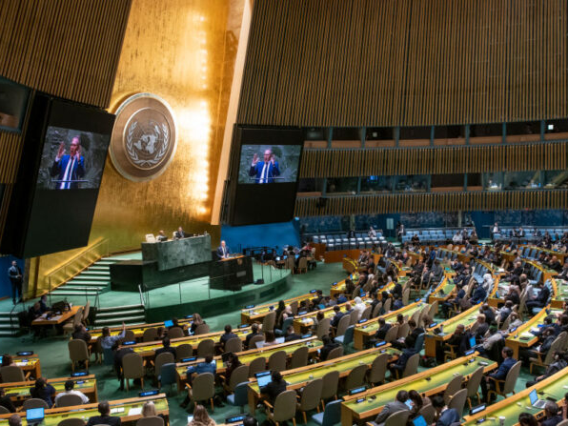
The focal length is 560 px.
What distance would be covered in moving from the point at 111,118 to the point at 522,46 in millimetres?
17771

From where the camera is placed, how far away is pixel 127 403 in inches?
306

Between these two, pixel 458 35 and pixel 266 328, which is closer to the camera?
pixel 266 328

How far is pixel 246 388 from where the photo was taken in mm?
8566

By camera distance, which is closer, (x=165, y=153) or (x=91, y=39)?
(x=91, y=39)

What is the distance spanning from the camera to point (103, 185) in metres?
18.7

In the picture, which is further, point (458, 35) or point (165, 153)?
point (458, 35)

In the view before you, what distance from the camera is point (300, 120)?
23.9m

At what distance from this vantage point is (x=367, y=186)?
27258mm

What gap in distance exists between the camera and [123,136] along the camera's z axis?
18.8 metres

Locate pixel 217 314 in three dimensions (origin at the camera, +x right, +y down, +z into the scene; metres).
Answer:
(-1.94, 2.97, 16.50)

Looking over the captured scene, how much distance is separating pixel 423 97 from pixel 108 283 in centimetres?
1588

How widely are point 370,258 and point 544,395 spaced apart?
555 inches

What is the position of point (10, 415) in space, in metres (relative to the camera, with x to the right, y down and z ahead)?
(-3.44, 2.55, 7.18)

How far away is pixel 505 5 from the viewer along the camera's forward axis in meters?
24.1

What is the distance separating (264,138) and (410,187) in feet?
30.1

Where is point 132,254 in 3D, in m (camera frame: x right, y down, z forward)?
(-5.33, 1.48, 19.96)

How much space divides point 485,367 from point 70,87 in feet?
38.5

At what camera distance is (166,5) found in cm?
1963

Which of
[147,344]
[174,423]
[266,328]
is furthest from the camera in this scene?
[266,328]

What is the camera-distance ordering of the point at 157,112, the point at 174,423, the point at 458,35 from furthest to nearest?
the point at 458,35 → the point at 157,112 → the point at 174,423

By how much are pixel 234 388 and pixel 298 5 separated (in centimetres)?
1835

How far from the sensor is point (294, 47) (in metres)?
23.3
